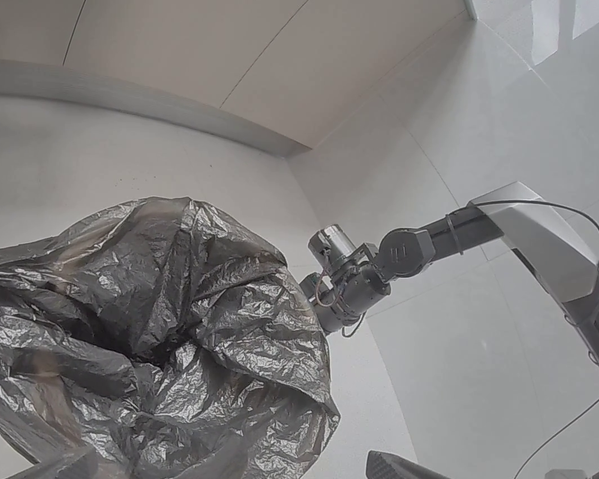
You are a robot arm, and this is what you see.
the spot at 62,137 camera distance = 44.9 centimetres
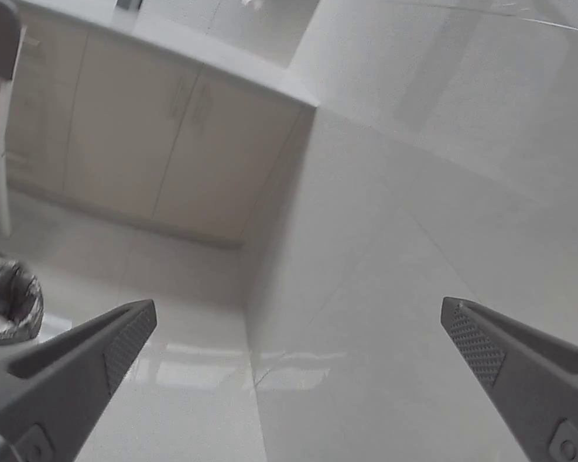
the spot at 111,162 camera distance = 98.7 centimetres
